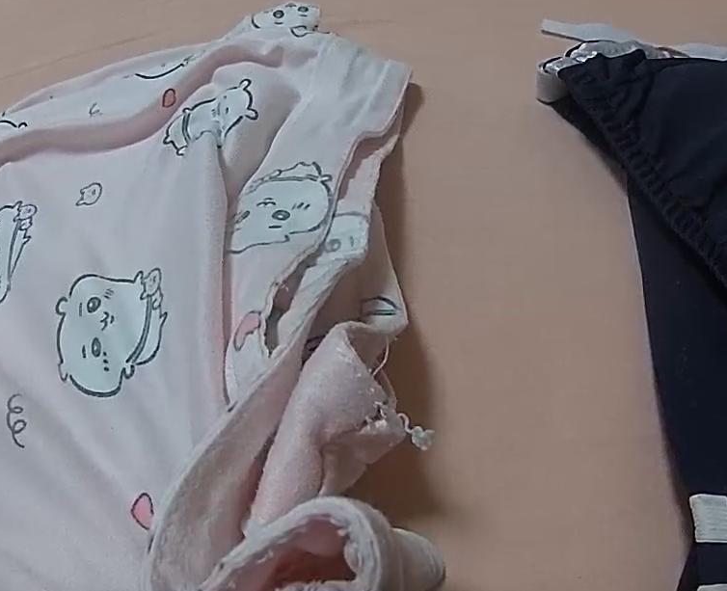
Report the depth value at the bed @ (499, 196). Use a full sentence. The camera sees the bed @ (499, 196) at a depth of 201 mm.
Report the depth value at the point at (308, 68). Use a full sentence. The camera sees the point at (308, 68) at a depth of 200 mm.
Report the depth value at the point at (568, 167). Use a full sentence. The camera sees the point at (568, 167) at a depth of 209 mm.
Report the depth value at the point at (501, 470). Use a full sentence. The camera sees the point at (501, 470) at a depth of 144 mm.
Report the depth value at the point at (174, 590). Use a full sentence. The camera sees the point at (174, 590) at a depth of 69 mm.
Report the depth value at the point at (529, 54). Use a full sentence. The camera sees the point at (529, 54) at a depth of 257 mm.
